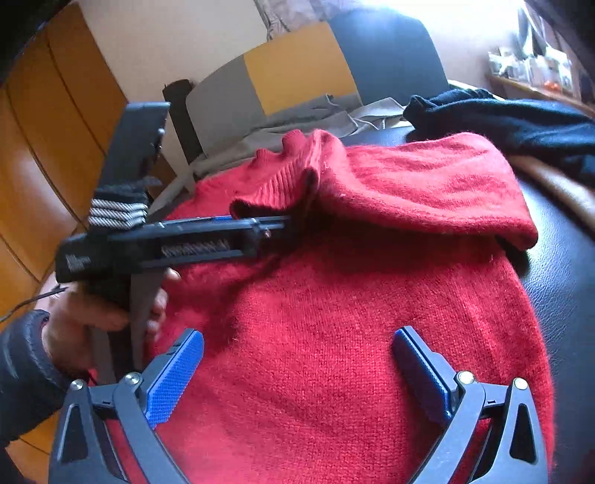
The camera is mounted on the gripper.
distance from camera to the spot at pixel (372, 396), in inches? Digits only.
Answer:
4
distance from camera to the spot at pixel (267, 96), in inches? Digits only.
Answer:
29
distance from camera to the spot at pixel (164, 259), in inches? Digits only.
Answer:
4
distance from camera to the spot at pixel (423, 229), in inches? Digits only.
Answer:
5
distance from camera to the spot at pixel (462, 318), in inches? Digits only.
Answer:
4
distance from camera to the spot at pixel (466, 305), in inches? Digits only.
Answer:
4
